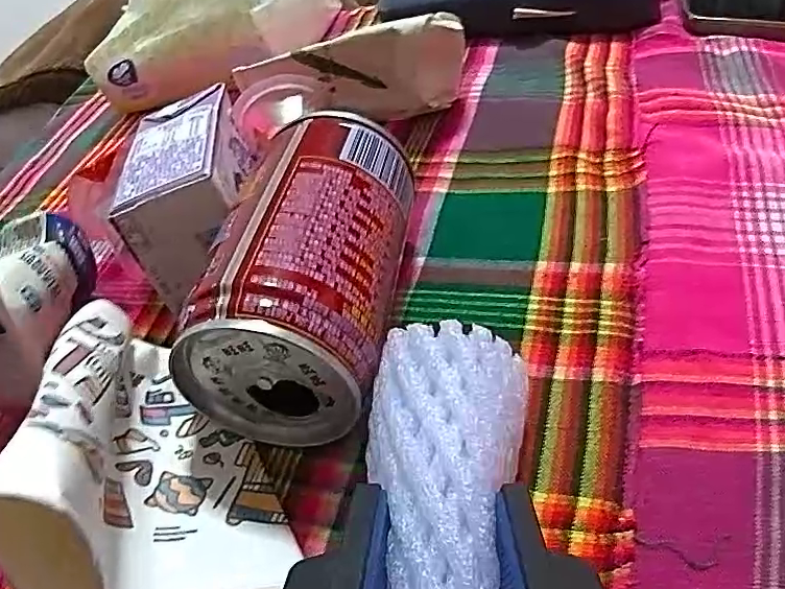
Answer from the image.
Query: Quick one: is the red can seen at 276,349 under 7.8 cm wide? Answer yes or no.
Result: yes
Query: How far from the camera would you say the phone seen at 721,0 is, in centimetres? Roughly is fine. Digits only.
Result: 27
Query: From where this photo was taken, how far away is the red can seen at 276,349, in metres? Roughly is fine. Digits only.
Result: 0.14
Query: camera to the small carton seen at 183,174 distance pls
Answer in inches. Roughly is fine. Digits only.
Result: 7
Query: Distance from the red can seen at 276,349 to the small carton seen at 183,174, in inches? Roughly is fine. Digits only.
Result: 3
